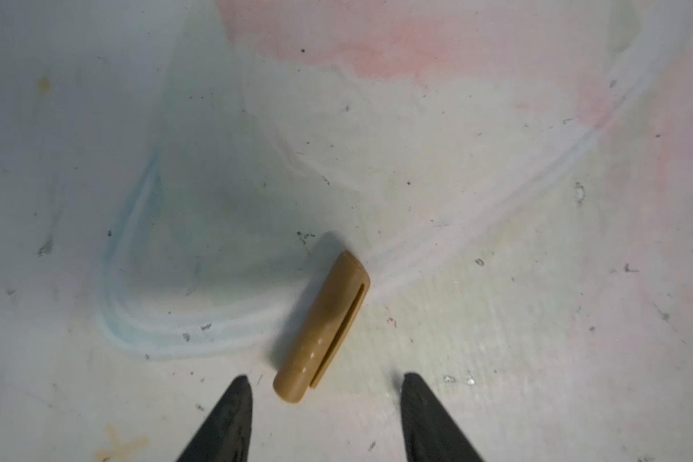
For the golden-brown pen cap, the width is 0.017 m.
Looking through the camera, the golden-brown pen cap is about 0.124 m away.
